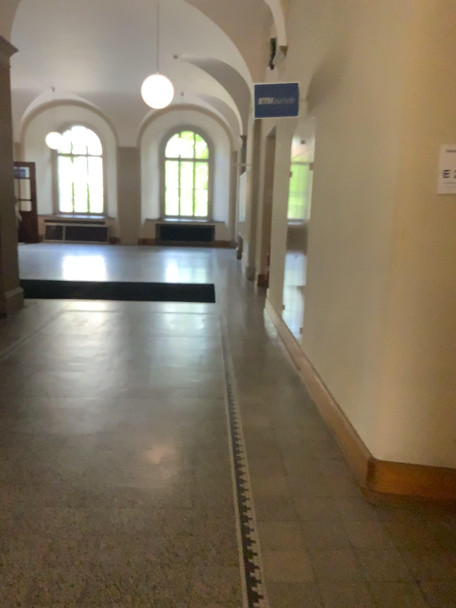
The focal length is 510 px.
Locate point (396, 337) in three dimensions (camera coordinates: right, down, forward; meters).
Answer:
(0.82, 0.19, 2.46)

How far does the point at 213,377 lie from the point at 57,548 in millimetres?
2267

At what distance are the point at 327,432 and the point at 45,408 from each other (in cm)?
194

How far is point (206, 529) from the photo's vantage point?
2311mm

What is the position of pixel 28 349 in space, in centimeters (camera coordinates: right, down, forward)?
(-192, 50, 493)

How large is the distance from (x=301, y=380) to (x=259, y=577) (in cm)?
233

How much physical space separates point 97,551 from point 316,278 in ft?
8.67

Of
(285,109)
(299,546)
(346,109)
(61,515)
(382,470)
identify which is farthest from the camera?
(285,109)

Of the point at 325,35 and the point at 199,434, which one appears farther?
the point at 325,35

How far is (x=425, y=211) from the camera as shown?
2.33 m

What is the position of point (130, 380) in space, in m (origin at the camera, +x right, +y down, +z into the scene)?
(-0.79, 0.68, 4.18)

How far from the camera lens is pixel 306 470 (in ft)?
9.36

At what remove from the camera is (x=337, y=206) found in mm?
3438

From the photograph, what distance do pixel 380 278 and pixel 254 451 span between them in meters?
1.31

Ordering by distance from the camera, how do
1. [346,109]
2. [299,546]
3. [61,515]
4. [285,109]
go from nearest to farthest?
1. [299,546]
2. [61,515]
3. [346,109]
4. [285,109]

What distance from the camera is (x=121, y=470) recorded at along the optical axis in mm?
2789

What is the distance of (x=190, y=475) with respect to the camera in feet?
9.07

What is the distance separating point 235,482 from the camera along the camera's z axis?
271 centimetres

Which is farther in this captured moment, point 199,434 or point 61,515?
point 199,434

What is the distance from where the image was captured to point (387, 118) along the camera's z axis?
8.01ft

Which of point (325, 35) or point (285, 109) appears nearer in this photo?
point (325, 35)

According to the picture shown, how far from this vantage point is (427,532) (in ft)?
7.67

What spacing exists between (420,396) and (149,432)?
66.0 inches
